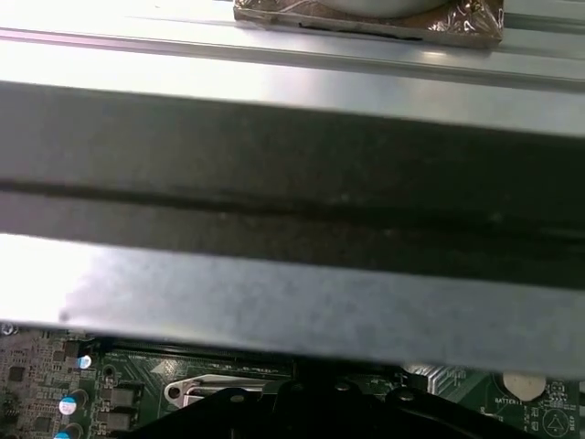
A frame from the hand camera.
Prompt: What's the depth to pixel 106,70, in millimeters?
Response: Around 213 millimeters

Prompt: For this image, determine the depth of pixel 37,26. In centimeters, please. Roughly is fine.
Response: Around 22 centimeters

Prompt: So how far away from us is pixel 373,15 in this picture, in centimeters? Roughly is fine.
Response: Around 21 centimeters

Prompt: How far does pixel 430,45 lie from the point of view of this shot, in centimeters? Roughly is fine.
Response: Around 22 centimeters

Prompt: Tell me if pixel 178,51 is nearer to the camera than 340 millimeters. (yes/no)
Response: Yes

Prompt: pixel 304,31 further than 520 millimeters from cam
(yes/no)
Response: No

